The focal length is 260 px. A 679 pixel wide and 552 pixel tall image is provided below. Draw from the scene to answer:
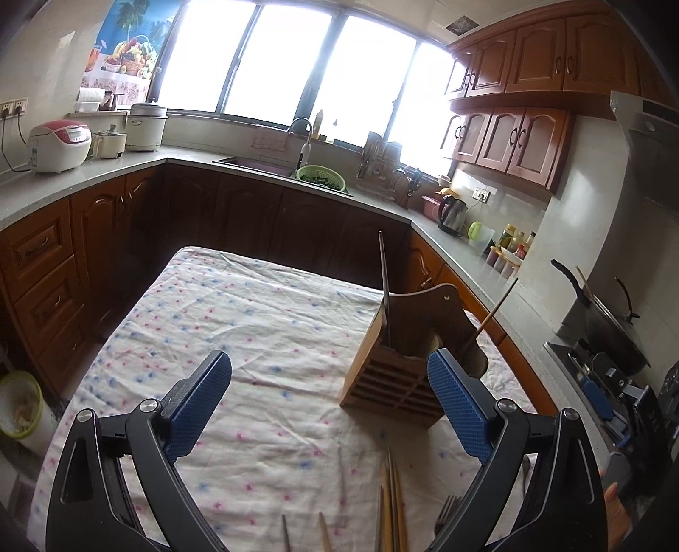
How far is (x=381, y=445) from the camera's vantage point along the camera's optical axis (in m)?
0.274

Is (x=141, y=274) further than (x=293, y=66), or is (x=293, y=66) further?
(x=293, y=66)

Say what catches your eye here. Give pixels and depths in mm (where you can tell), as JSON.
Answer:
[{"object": "dark chopstick", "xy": [382, 272]}, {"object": "floral tablecloth", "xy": [254, 339], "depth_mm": 372}, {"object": "wooden utensil holder", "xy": [397, 373], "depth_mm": 277}, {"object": "fork", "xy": [445, 509]}]

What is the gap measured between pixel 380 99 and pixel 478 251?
54.44 inches

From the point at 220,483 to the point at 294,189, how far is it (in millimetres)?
1287

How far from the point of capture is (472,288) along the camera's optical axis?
802 millimetres

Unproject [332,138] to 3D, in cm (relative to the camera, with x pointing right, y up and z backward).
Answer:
(4.4, 100.1, -168.8)

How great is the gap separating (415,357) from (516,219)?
1435 mm

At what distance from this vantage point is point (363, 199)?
1.428m

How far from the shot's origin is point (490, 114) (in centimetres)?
111.0

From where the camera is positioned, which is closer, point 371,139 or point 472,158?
point 472,158

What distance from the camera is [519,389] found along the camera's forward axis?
1.410ft

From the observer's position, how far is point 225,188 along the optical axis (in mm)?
1252

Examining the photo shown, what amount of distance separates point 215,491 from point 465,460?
32.2 centimetres

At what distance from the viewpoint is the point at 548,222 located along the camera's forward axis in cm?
78.0

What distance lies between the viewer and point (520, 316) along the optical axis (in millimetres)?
667

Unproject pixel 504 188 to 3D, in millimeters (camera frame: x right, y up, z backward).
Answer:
(1147, 582, -1331)

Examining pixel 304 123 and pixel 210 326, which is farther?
pixel 304 123
